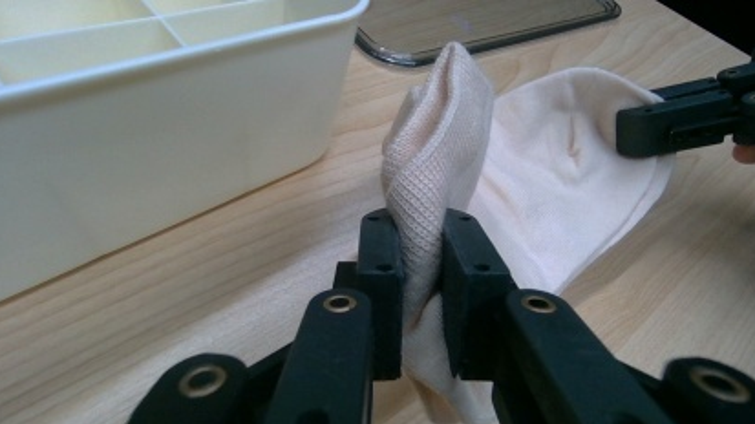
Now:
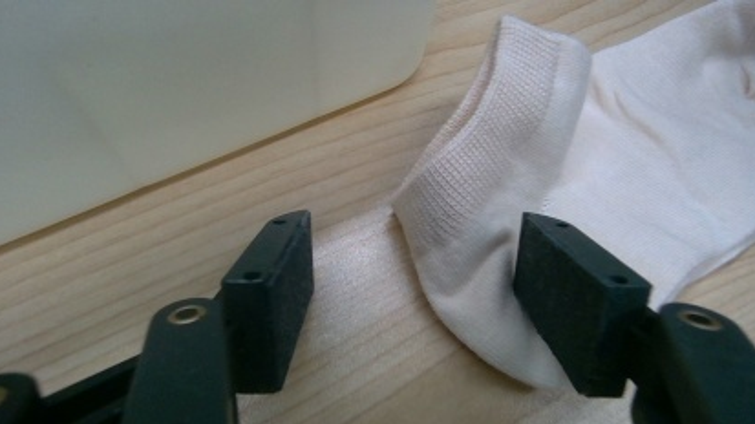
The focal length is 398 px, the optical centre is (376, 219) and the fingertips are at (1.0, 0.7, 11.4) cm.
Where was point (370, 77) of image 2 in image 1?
[288, 160]
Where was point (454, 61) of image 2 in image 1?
[355, 141]
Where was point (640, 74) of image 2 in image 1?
[492, 138]
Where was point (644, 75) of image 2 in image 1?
[494, 140]
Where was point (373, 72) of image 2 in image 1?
[291, 157]
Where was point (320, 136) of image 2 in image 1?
[249, 206]
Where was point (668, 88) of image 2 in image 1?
[512, 151]
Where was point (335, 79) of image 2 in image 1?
[261, 164]
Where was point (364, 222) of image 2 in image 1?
[287, 274]
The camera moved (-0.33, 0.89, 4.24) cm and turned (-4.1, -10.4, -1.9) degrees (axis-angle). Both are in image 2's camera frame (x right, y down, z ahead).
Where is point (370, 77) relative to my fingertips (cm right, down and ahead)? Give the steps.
Same point in image 1: (288, 160)
Lens distortion: small
Without the rotation = (288, 160) rotated by (4.1, 10.4, 1.9) degrees = (363, 130)
Shift in y = 130 − 77 = 53 px
Pixels from centre = 130 − 219 = -89 px
Depth = (focal length × move down − pixels from centre × move ahead) / shift = (398 × 0.89 − (-89) × 4.24) / 53 = (354.22 − (-377.36)) / 53 = 731.58 / 53 = 13.8 cm
Right of the camera = (x − centre x) × depth / focal length = (370 − 376) × 13.8 / 398 = -0.2 cm
Down from the camera = (y − centre y) × depth / focal length = (77 − 219) × 13.8 / 398 = -4.9 cm
Offset = (right, down, depth) − fingertips = (-0.2, -4.9, 13.8) − (1.0, 0.7, 11.4) = (-1.2, -5.6, 2.4) cm
Between the fingers? no
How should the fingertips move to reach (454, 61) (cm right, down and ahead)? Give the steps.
Same point in image 1: (355, 141)
Lens distortion: small
Without the rotation = (355, 141) rotated by (4.1, 10.4, 1.9) degrees = (431, 111)
Shift in y = 111 − 61 = 50 px
Pixels from centre = 111 − 219 = -108 px
Depth = (focal length × move down − pixels from centre × move ahead) / shift = (398 × 0.89 − (-108) × 4.24) / 50 = (354.22 − (-457.92)) / 50 = 812.14 / 50 = 16.2 cm
Right of the camera = (x − centre x) × depth / focal length = (454 − 376) × 16.2 / 398 = 3.2 cm
Down from the camera = (y − centre y) × depth / focal length = (61 − 219) × 16.2 / 398 = -6.4 cm
Offset = (right, down, depth) − fingertips = (3.2, -6.4, 16.2) − (1.0, 0.7, 11.4) = (2.2, -7.1, 4.8) cm
Between the fingers? no
